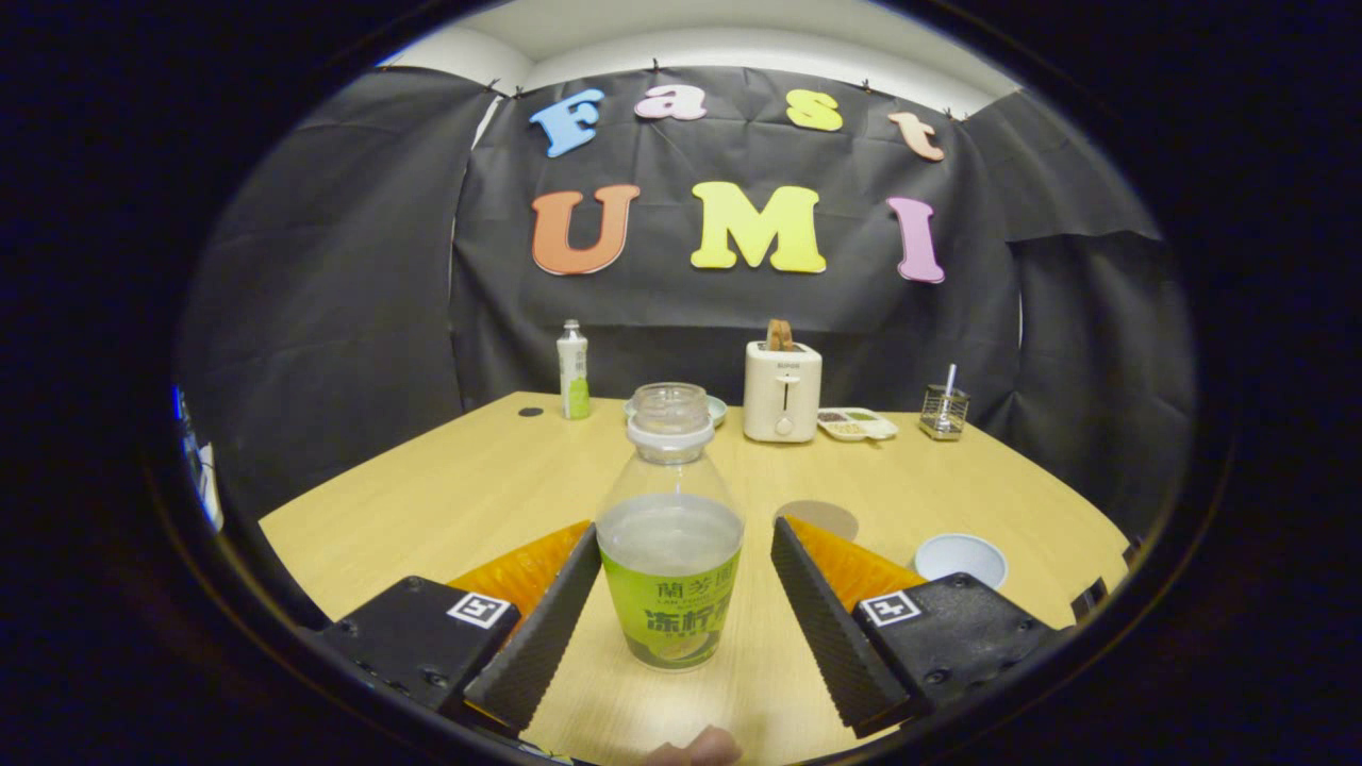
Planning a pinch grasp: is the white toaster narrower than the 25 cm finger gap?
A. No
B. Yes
B.
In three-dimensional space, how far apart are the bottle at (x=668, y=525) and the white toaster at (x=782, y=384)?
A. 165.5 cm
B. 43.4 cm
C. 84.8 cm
B.
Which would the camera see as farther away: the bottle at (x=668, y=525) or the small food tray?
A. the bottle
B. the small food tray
B.
